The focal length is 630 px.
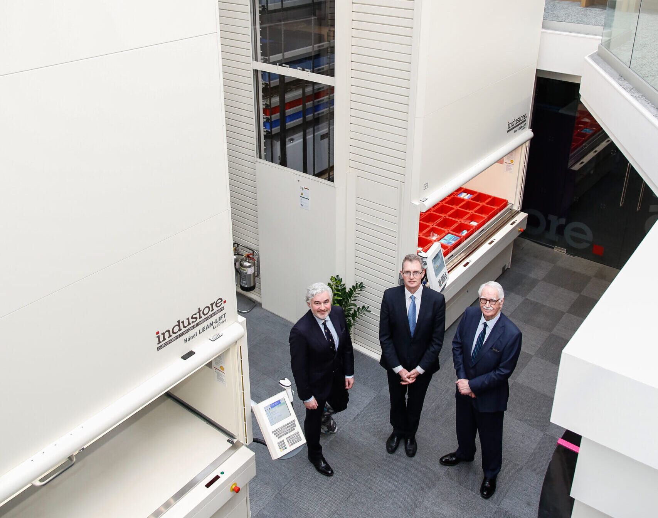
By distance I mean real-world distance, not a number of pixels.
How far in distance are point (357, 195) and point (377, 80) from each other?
1009 mm

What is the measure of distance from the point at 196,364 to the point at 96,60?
150 centimetres

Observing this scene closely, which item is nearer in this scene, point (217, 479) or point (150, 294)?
point (150, 294)

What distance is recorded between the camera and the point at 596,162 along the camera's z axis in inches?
283

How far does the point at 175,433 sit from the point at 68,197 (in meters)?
1.92

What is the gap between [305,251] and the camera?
5898mm

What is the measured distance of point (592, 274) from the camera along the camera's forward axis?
23.9 feet

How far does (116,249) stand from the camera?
2533 mm

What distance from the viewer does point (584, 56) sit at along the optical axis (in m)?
6.05

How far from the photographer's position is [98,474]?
3.46 metres

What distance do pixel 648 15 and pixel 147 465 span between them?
13.8 feet

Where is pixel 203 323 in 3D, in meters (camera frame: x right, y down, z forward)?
(-0.62, 0.32, 3.14)

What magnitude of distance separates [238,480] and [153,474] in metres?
0.47

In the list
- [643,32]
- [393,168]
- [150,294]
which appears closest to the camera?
[150,294]

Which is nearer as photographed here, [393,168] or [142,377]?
[142,377]

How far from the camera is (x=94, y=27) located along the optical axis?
2213 mm

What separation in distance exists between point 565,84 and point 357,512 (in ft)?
16.9

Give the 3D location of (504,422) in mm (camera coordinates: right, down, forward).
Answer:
(1427, 1334, 5148)

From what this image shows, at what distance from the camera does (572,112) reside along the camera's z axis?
7.10m

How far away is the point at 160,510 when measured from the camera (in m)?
3.30

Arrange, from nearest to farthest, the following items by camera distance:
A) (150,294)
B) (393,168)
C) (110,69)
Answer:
(110,69) → (150,294) → (393,168)

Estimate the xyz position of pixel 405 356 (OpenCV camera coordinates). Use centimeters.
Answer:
(54, 69, 448)

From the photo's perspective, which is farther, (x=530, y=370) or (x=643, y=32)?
(x=530, y=370)
